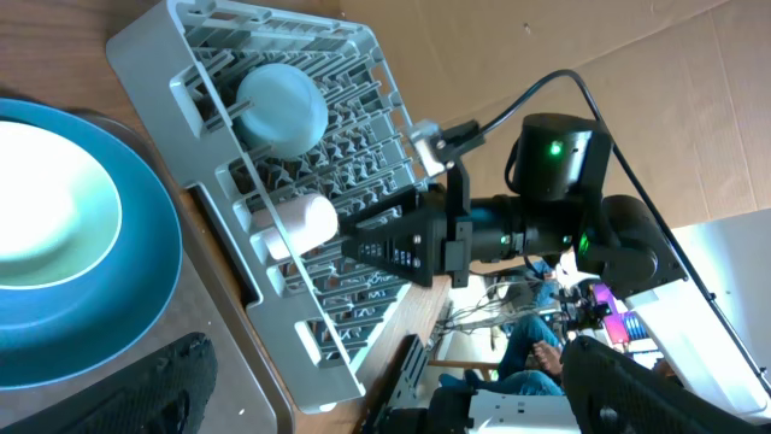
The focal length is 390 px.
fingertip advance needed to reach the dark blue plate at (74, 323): 0.168 meters
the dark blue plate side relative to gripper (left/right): left
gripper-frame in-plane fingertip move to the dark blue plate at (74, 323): left: 0.250 meters, then down: 0.139 meters
